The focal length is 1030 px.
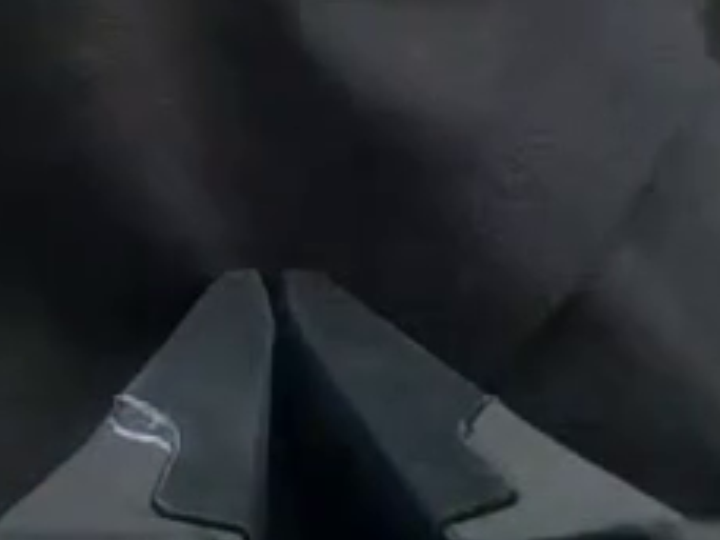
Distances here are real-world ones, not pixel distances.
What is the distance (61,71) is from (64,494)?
0.046 metres

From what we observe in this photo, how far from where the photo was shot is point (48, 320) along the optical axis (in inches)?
4.16

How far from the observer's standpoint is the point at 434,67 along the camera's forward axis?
0.360 ft

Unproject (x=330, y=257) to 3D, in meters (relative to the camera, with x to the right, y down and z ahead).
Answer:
(-0.004, -0.002, 0.112)

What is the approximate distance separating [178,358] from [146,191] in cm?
2.5

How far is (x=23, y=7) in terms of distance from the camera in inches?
3.51

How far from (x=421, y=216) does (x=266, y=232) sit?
17mm

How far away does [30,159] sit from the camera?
97 mm

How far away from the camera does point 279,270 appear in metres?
0.111

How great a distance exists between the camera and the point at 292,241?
11.0 cm

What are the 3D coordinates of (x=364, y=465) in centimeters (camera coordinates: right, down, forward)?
(0.0, 1.4, 7.6)

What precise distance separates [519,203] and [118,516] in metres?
0.068

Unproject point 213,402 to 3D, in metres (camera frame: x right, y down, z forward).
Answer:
(-0.011, 0.009, 0.075)

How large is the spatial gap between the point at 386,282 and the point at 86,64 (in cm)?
4.0

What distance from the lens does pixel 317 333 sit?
0.294ft

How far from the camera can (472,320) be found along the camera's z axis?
118mm

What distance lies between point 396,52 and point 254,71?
0.015m

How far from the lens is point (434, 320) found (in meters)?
0.117
